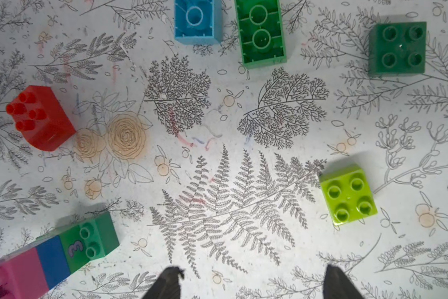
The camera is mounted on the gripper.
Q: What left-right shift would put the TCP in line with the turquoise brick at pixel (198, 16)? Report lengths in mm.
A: 42 mm to the left
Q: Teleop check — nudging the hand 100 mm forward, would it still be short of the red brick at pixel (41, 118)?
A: Yes
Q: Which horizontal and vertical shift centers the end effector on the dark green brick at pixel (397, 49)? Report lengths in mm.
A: 96 mm to the right, then 51 mm up
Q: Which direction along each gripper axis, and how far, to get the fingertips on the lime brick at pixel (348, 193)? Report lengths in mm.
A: 68 mm to the right, then 36 mm down, then 90 mm forward
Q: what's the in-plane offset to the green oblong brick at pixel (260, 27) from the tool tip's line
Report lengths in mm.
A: 5 mm to the right, then 61 mm up
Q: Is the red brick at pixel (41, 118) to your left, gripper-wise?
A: Yes
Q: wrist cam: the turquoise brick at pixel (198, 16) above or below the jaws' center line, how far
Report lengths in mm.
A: 67 mm up
